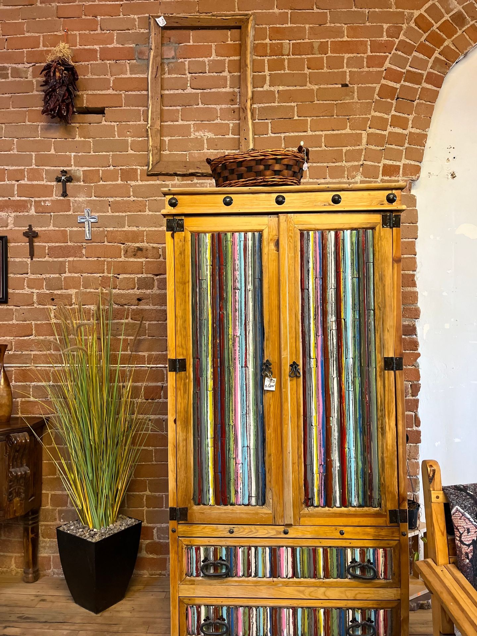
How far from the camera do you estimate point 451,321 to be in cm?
267

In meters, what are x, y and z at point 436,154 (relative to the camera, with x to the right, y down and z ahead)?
(1.16, -0.96, 2.68)

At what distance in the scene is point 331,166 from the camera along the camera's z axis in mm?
2617

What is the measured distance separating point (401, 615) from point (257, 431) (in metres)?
0.90

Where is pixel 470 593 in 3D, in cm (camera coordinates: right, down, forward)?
(69, 82, 137)

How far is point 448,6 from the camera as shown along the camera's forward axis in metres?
2.59

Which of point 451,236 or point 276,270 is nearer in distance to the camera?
point 276,270

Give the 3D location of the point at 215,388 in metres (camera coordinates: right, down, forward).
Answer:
(-0.10, 0.29, 1.89)

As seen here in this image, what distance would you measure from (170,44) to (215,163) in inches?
44.2

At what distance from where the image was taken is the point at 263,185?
1.93 meters

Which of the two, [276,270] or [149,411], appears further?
[149,411]

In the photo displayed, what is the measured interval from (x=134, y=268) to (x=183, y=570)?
160cm

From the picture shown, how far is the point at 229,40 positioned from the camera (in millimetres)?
2629

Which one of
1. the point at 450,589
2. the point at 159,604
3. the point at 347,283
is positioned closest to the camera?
the point at 450,589

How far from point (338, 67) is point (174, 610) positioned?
2845 mm

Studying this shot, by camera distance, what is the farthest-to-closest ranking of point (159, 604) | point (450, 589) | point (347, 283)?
point (159, 604), point (347, 283), point (450, 589)

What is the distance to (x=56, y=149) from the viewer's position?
2.71m

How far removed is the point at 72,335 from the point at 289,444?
1487 millimetres

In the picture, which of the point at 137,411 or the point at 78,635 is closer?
the point at 78,635

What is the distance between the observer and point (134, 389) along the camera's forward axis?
2.68 m

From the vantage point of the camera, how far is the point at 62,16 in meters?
2.69

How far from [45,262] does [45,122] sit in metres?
0.83

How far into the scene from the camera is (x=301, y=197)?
1856 millimetres
